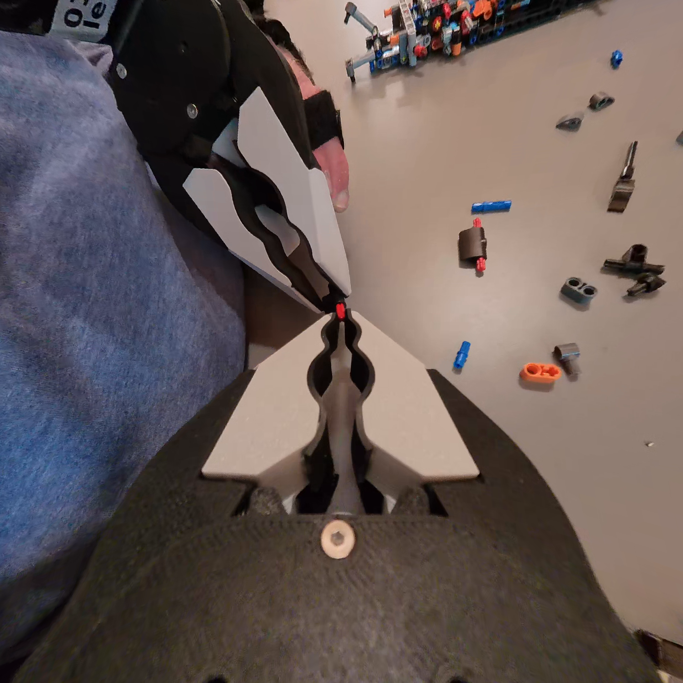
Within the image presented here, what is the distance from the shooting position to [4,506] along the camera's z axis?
3.96 inches

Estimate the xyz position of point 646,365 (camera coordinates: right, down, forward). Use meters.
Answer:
(0.145, 0.011, 0.136)

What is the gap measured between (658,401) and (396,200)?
19.5 cm

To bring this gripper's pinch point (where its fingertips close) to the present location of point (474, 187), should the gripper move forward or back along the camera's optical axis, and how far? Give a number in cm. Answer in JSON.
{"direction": "forward", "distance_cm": 5.7}

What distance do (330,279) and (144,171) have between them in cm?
12.5

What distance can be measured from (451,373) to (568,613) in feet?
0.401

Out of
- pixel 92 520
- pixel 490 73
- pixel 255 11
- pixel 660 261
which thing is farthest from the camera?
pixel 255 11

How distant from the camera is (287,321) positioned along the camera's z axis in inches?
8.01

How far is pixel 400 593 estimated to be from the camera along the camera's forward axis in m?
0.043

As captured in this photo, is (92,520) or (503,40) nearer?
(92,520)

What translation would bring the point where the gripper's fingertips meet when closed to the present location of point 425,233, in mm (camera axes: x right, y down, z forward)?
(59, -62, 51)

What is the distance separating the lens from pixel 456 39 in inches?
10.64

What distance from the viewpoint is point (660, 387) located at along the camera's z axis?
13.1cm

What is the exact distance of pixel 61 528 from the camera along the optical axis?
0.365ft

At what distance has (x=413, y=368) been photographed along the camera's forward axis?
95mm

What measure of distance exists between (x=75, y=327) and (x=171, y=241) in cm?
6.6

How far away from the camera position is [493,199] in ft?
0.656

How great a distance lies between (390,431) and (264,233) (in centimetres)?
13.3

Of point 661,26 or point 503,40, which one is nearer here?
point 661,26

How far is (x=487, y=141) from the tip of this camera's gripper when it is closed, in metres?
0.196

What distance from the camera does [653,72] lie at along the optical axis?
0.208 meters

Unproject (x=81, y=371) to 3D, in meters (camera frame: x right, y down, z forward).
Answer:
(-0.111, 0.013, 0.123)

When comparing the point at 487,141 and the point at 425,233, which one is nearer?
the point at 425,233

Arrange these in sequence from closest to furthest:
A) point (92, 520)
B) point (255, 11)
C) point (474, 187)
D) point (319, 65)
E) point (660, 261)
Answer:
1. point (92, 520)
2. point (660, 261)
3. point (474, 187)
4. point (319, 65)
5. point (255, 11)

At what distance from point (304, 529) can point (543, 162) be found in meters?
0.265

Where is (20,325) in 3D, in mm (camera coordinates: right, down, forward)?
(-125, -6, 111)

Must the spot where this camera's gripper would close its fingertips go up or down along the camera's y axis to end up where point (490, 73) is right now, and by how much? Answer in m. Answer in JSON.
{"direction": "up", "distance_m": 0.226}
